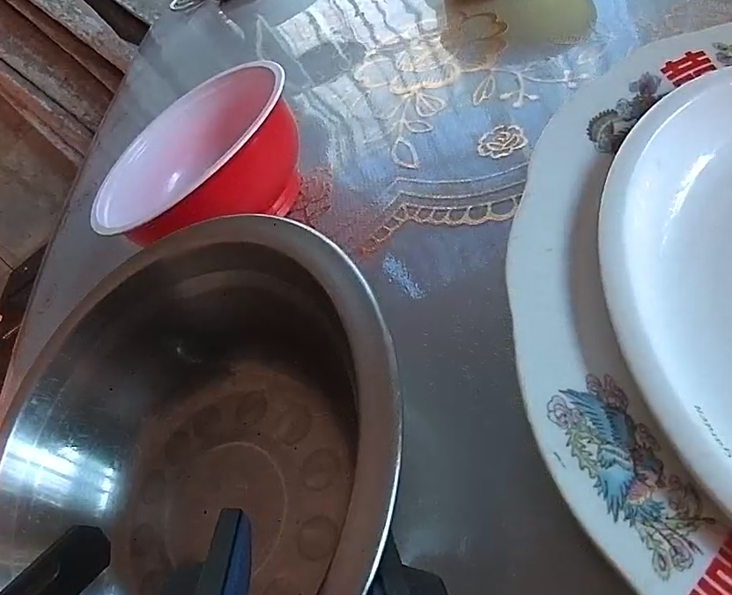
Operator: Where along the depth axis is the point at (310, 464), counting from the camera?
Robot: 5.8 in
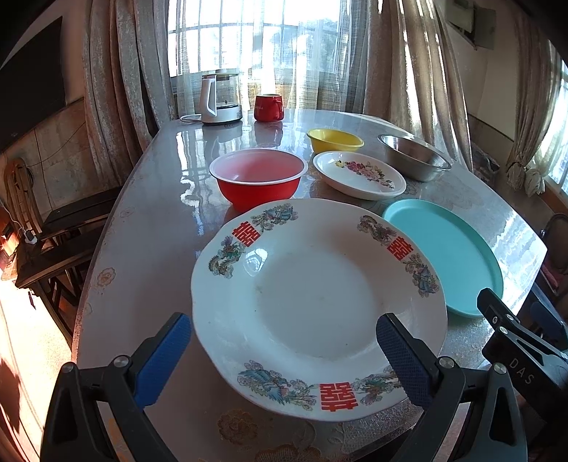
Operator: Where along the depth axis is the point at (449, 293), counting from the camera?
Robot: 7.3 in
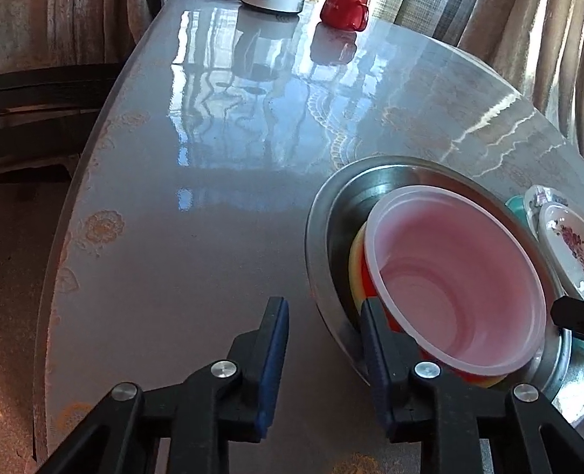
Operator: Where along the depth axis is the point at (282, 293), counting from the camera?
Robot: 7.4 in
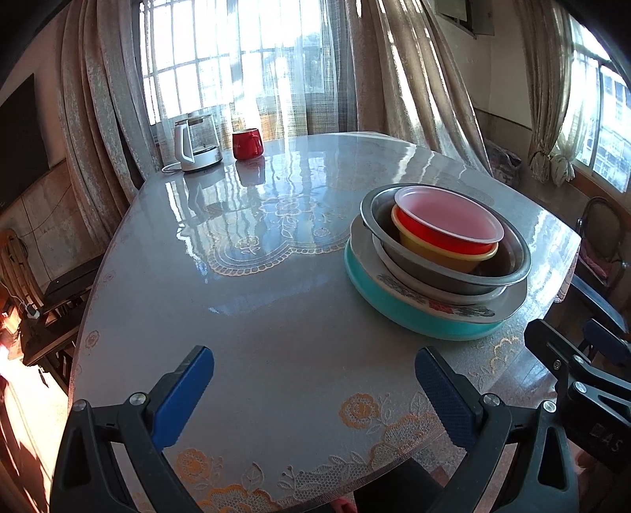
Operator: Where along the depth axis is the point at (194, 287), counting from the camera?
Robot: 9.7 in
